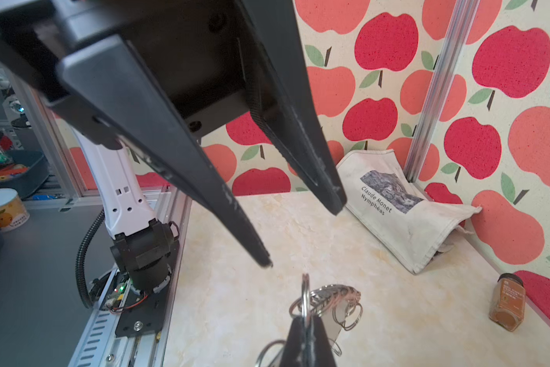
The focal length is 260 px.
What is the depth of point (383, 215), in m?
0.660
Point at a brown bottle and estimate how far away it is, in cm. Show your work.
Location: (508, 300)
Opposite edges: (503, 326), (514, 274)
Apparent size = √((514 - 503)² + (326 - 274)²) = 53 px
Actual size ≈ 10.7 cm
Distance from the camera = focal length × actual size / apparent size = 260 × 10.7 / 53 = 52.5 cm
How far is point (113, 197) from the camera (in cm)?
38.9
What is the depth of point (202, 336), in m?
0.443
